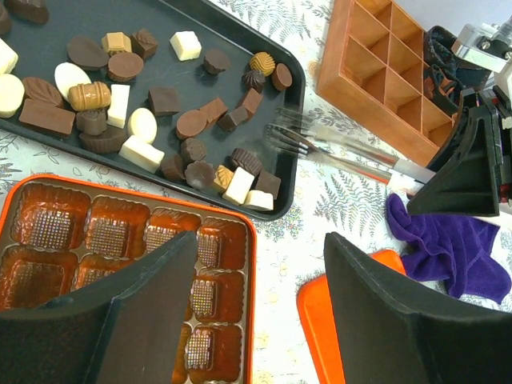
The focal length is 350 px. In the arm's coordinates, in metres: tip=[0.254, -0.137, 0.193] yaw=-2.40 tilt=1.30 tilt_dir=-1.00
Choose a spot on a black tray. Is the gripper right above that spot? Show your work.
Black tray: at (90, 18)
Where the gripper would land: (149, 284)
Error right in the picture ≈ -0.092 m
Error up in the picture ≈ 0.252 m
Picture right, in the arm's axes = (cos(yaw), sin(yaw)) = (cos(-2.40), sin(-2.40)) = (-0.737, -0.675)
Picture up, in the arm's axes = (-sin(yaw), cos(yaw)) = (0.675, -0.737)
Move = error right × picture right + error up × picture up = -0.092 × (-0.737, -0.675) + 0.252 × (0.675, -0.737) = (0.238, -0.124) m
New position = tip + move = (0.254, -0.137) + (0.238, -0.124) = (0.492, -0.261) m
Length of the move = √(0.238² + (-0.124)²) = 0.268 m
Lined up (within 0.02 m)? 0.268 ≥ 0.02, so no
